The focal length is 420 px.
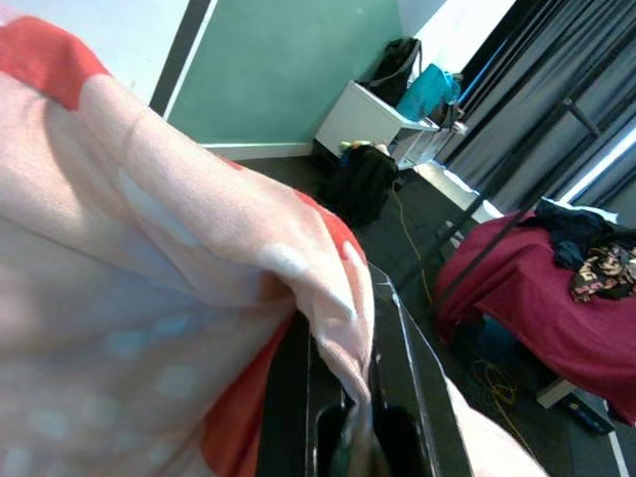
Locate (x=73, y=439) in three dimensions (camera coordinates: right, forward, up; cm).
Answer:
(-6.2, 10.6, -5.1)

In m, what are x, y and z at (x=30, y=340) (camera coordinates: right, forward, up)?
(-0.069, 0.100, -0.024)

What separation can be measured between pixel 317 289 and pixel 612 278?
167.0 centimetres

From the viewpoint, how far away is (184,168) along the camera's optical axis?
73mm

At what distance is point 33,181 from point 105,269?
2.2cm

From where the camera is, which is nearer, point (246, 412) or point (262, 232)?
point (262, 232)

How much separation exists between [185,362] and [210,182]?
0.157ft

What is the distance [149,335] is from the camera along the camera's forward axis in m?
0.099

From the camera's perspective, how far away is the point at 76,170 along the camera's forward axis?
8.5 cm

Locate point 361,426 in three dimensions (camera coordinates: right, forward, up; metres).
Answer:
(0.007, 0.064, -0.029)

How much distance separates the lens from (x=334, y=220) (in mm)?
83

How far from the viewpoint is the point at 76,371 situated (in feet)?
0.340

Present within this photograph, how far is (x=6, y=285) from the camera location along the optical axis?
9.4cm

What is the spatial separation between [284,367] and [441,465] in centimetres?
2.7

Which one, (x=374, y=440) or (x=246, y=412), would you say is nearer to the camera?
(x=374, y=440)

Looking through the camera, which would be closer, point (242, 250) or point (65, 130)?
point (242, 250)

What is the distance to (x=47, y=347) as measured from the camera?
10.1 cm

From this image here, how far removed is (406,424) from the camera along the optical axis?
0.062 meters

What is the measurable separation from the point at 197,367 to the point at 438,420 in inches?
2.21

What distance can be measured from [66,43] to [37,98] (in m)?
0.014

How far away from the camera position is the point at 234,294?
84mm
